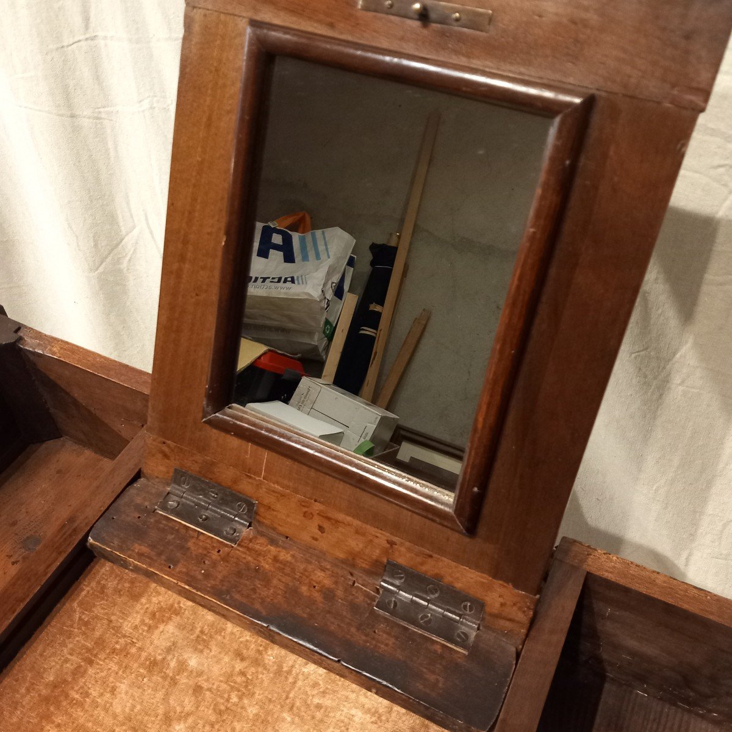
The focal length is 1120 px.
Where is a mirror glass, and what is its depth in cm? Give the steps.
Position in the image: (359, 262)
Edge pixels: (365, 458), (400, 83)
Size in pixels = √((400 − 365)² + (458 − 83)²) = 377 px
True size ≈ 21.0 cm
Depth = focal length × true size ÷ size in pixels = 1120 × 21.0 ÷ 377 = 62.4 cm
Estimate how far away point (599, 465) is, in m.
0.851
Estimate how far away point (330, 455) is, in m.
0.632
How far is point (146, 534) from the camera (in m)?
0.665
